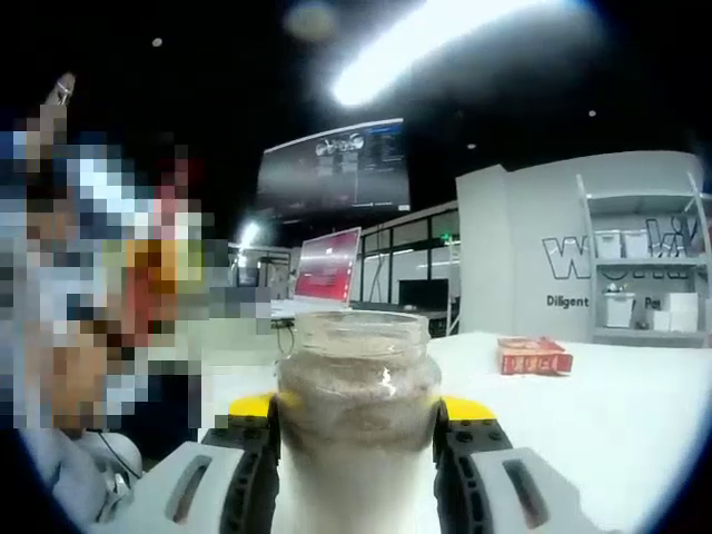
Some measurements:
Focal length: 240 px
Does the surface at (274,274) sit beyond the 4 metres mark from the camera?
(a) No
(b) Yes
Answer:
b
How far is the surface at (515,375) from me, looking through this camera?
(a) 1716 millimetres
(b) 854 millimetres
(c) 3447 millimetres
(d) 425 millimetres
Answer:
d
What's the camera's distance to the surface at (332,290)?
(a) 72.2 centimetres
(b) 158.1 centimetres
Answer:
a
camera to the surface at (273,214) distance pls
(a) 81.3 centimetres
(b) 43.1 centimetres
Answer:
a
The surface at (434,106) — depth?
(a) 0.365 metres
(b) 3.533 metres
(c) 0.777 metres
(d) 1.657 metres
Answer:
d
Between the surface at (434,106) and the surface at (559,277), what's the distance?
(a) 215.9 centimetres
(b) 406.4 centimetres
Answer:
a
